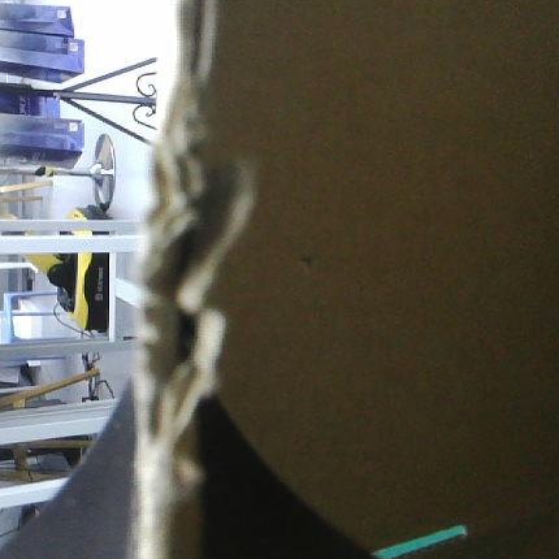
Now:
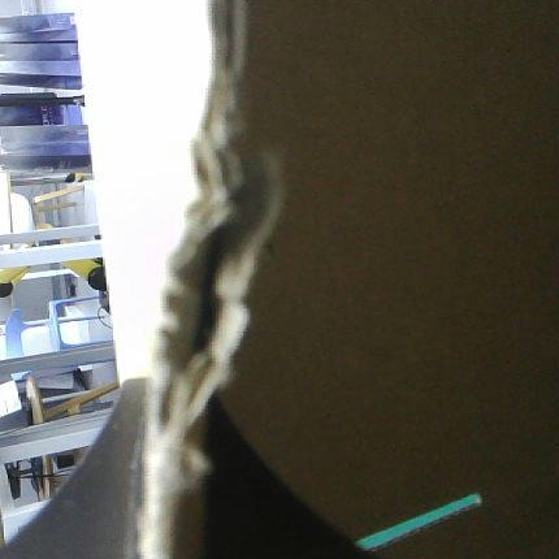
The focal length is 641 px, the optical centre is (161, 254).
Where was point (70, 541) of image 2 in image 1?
on the gripper
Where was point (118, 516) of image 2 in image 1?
on the gripper
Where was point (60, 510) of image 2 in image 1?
on the gripper
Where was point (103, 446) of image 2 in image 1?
on the gripper
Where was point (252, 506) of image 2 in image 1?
on the gripper
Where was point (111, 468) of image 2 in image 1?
on the gripper
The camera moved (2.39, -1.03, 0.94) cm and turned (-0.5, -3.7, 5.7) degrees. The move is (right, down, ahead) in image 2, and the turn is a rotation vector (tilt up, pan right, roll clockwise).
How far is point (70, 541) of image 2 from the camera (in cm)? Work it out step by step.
Same point in image 1: it moves with the camera, so can't triangulate
Depth by eye: about 6.9 cm
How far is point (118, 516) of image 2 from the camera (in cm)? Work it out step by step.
Same point in image 1: it moves with the camera, so can't triangulate
Depth by eye: about 7.3 cm
